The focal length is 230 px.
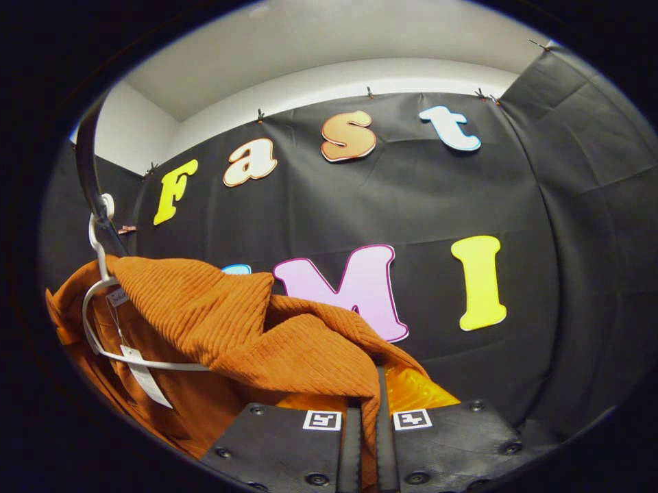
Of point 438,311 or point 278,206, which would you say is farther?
point 278,206

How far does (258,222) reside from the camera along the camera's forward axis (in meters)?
0.646

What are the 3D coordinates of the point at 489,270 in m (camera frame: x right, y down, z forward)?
(0.417, 0.072, 0.455)

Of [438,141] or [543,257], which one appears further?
[438,141]

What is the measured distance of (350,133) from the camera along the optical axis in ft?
2.130

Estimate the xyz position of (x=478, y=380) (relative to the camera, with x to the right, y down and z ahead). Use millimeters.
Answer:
(394, 428, 386)

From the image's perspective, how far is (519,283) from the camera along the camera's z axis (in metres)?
0.425

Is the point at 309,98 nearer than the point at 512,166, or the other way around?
the point at 512,166

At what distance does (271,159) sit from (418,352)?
31.93 inches

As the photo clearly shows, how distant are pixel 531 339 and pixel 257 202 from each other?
987mm

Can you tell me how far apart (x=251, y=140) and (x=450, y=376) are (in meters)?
1.137

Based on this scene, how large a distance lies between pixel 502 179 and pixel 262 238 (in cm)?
78.6

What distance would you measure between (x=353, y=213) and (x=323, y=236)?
0.107 m

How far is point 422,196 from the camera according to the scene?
0.552 metres

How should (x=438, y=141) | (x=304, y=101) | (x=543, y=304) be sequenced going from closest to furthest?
(x=543, y=304), (x=438, y=141), (x=304, y=101)

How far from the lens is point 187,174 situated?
772 mm

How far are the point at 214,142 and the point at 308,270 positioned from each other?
815 mm

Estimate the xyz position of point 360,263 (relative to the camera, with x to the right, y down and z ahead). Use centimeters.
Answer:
(8.0, 5.0, 54.2)

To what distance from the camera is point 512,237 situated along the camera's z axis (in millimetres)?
458

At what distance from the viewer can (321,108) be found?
0.713m

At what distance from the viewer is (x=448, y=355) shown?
0.432 metres

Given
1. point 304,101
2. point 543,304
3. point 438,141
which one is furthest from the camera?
point 304,101

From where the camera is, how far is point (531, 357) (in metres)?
0.350
